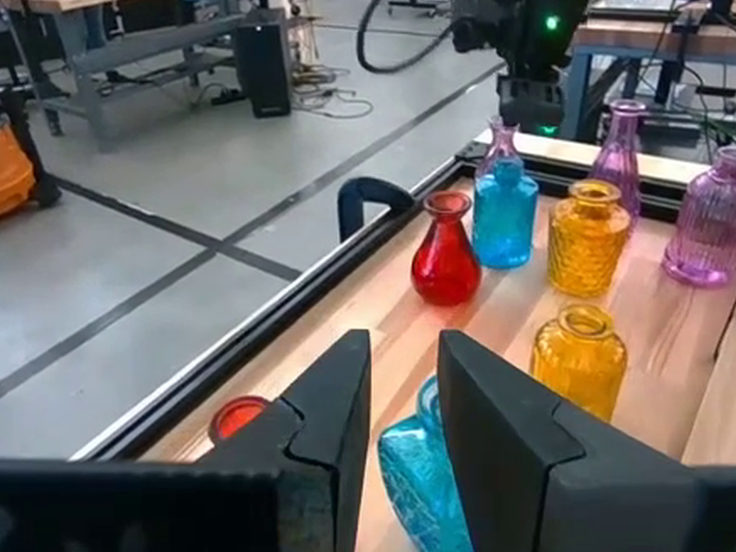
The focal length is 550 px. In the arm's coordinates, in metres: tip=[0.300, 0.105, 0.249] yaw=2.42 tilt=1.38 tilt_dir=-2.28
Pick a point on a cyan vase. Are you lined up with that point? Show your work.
Cyan vase: at (412, 478)
Spot straight below the gripper: below the picture
Offset right in the picture ≈ 0.006 m
Offset up in the picture ≈ 0.096 m
Picture right, in the arm's axes = (cos(yaw), sin(yaw)) = (cos(2.42), sin(2.42)) = (-0.751, 0.661)
Picture up, in the arm's axes = (-sin(yaw), cos(yaw)) = (-0.661, -0.751)
Move = offset right × picture right + offset up × picture up = 0.006 × (-0.751, 0.661) + 0.096 × (-0.661, -0.751) = (-0.068, -0.068) m
New position = tip + move = (0.300, 0.105) + (-0.068, -0.068) = (0.232, 0.037) m
Length of the move = √((-0.068)² + (-0.068)²) = 0.096 m
Lined up (within 0.02 m)? 0.096 ≥ 0.02, so no
